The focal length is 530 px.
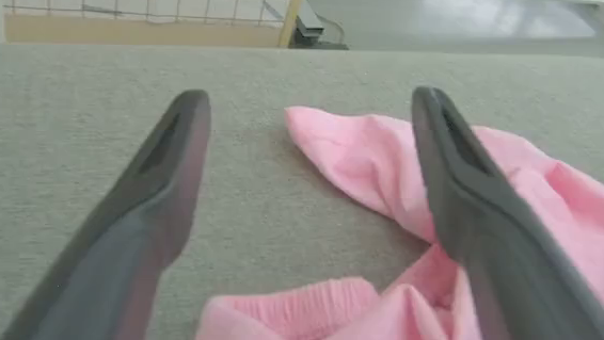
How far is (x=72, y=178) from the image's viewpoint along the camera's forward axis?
247mm

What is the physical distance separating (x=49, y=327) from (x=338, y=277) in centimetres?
19.2

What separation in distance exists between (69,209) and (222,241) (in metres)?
0.069

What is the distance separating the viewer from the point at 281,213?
26.6 centimetres

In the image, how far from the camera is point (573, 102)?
431 mm

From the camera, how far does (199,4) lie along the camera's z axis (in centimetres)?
85.4

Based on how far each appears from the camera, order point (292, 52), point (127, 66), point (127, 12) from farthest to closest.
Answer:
point (127, 12) → point (292, 52) → point (127, 66)

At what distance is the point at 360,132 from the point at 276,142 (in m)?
0.047

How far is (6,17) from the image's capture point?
2.509 ft

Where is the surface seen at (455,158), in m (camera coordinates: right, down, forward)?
(0.027, -0.002, 0.095)

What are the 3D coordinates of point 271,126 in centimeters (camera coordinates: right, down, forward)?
(-1.8, -2.7, 31.1)

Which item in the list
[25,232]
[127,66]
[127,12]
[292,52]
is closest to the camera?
[25,232]

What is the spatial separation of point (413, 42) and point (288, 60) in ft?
2.993

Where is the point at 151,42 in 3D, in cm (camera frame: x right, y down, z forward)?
(-26.4, -22.2, 88.1)

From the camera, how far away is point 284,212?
10.49 inches

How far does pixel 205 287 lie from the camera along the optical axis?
228 mm

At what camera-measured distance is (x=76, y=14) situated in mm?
800

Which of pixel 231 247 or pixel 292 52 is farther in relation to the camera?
pixel 292 52

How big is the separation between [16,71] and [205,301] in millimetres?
178

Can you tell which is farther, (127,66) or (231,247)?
(127,66)

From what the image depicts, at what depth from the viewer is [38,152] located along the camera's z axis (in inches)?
9.96

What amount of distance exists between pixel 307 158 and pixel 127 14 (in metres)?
0.654

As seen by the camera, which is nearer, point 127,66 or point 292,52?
point 127,66
